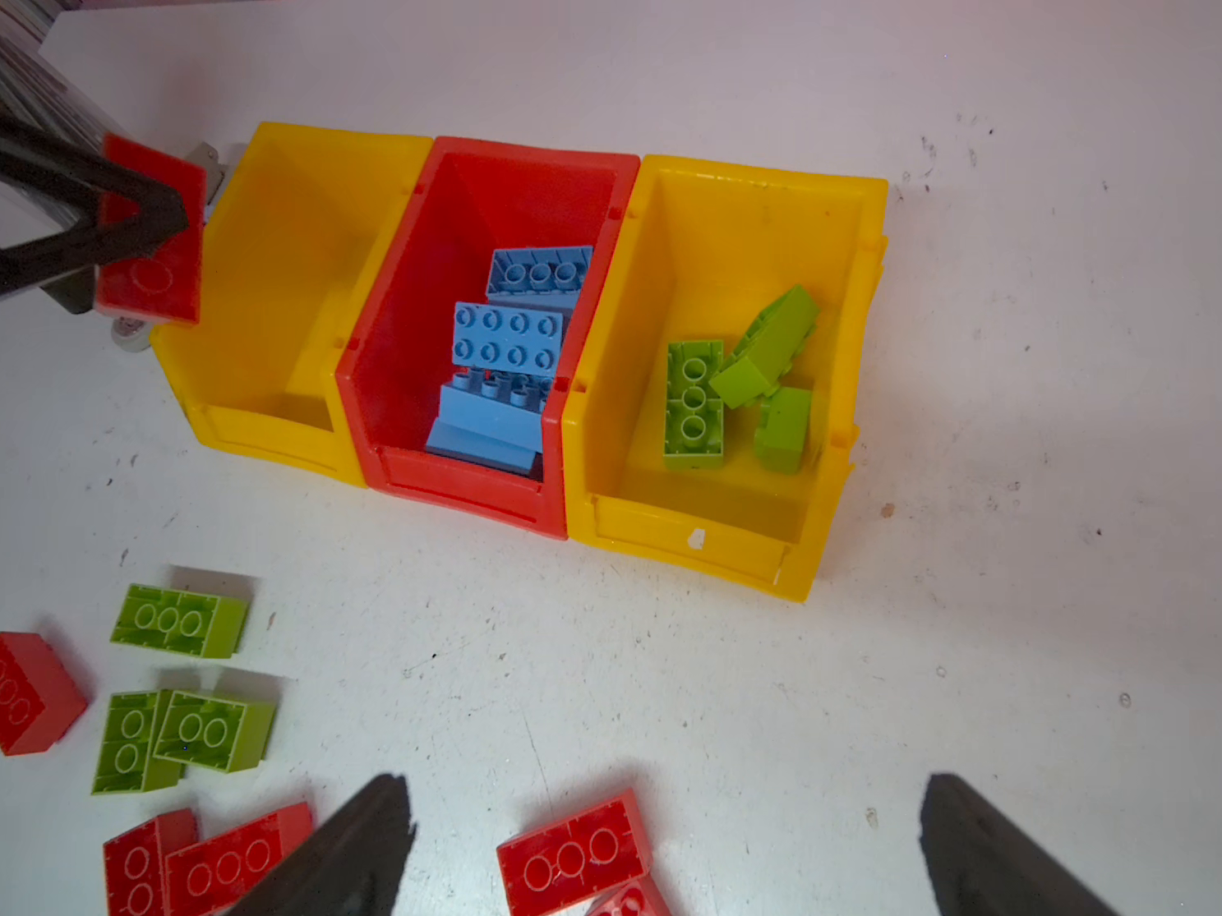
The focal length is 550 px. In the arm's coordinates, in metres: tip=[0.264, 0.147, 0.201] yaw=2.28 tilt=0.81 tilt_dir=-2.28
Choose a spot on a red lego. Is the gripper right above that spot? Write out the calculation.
Red lego: pixel (587, 853)
Where the gripper would land: (719, 731)
Error right in the image: about -0.061 m
Error up in the image: about -0.046 m
Image right, in the arm's axes = (cos(yaw), sin(yaw)) = (cos(2.28), sin(2.28)) = (-0.651, 0.759)
Image up, in the arm's axes = (-sin(yaw), cos(yaw)) = (-0.759, -0.651)
Move = error right * image right + error up * image up = -0.061 * (-0.651, 0.759) + (-0.046) * (-0.759, -0.651) = (0.075, -0.016) m
Goal = tip + move = (0.264, 0.147) + (0.075, -0.016) = (0.339, 0.131) m
Length of the move = sqrt(0.075^2 + (-0.016)^2) = 0.077 m
Lined up (within 0.02 m)? 0.077 >= 0.02, so no
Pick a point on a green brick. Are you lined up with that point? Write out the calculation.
Green brick: pixel (172, 621)
Where the gripper would land: (719, 731)
Error right in the image: about -0.314 m
Error up in the image: about 0.057 m
Image right, in the arm's axes = (cos(yaw), sin(yaw)) = (cos(2.28), sin(2.28)) = (-0.651, 0.759)
Image up, in the arm's axes = (-sin(yaw), cos(yaw)) = (-0.759, -0.651)
Move = error right * image right + error up * image up = -0.314 * (-0.651, 0.759) + 0.057 * (-0.759, -0.651) = (0.161, -0.275) m
Goal = tip + move = (0.264, 0.147) + (0.161, -0.275) = (0.425, -0.128) m
Length of the move = sqrt(0.161^2 + (-0.275)^2) = 0.319 m
Lined up (within 0.02 m)? 0.319 >= 0.02, so no
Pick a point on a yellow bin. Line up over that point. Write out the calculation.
Yellow bin: pixel (730, 234)
Where the gripper would land: (719, 731)
Error right in the image: about 0.019 m
Error up in the image: about 0.234 m
Image right, in the arm's axes = (cos(yaw), sin(yaw)) = (cos(2.28), sin(2.28)) = (-0.651, 0.759)
Image up, in the arm's axes = (-sin(yaw), cos(yaw)) = (-0.759, -0.651)
Move = error right * image right + error up * image up = 0.019 * (-0.651, 0.759) + 0.234 * (-0.759, -0.651) = (-0.190, -0.138) m
Goal = tip + move = (0.264, 0.147) + (-0.190, -0.138) = (0.074, 0.009) m
Length of the move = sqrt((-0.190)^2 + (-0.138)^2) = 0.235 m
Lined up before the move (within 0.02 m)? 0.235 >= 0.02, so no
